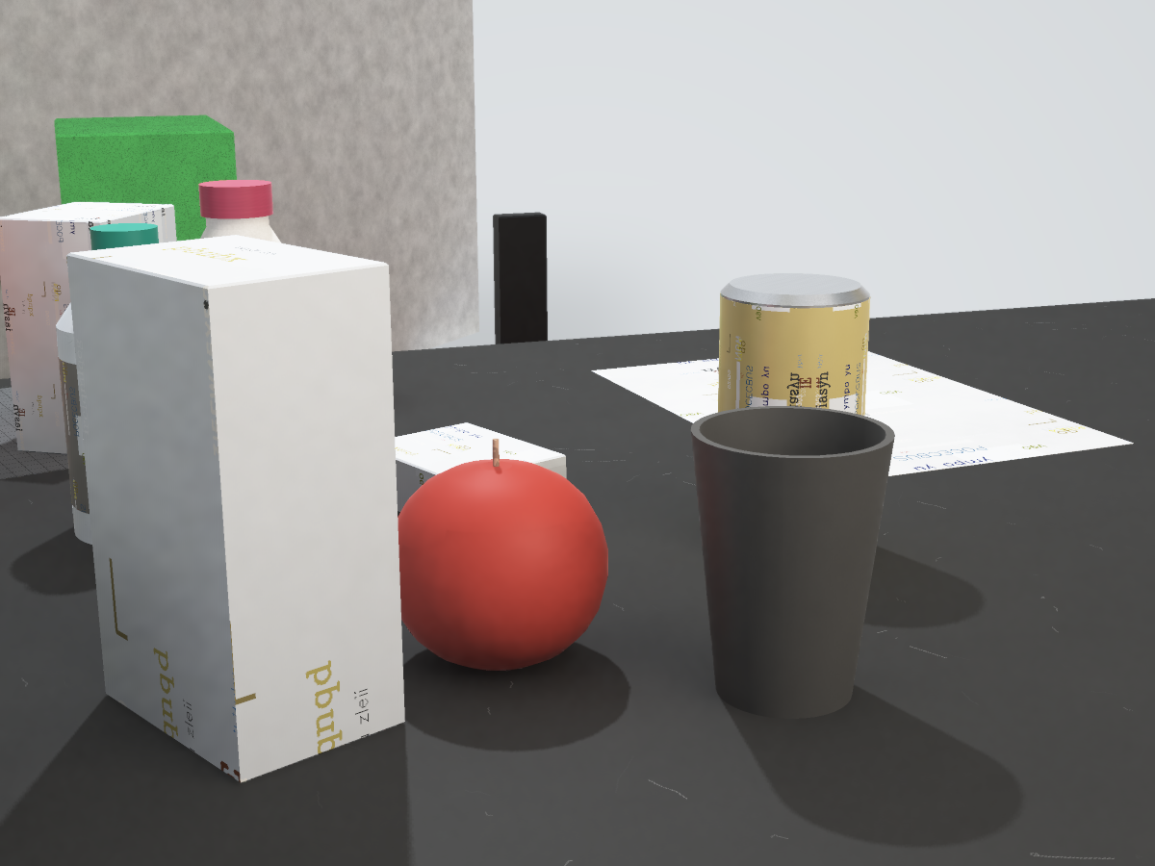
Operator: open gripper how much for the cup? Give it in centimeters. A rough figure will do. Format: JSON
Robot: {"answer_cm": 6}
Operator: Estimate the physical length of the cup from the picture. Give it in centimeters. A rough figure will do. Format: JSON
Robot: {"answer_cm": 11}
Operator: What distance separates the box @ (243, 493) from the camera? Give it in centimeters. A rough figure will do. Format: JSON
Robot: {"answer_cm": 48}
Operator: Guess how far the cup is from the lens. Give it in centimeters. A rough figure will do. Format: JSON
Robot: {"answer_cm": 52}
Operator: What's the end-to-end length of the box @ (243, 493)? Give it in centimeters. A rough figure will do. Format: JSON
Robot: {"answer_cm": 18}
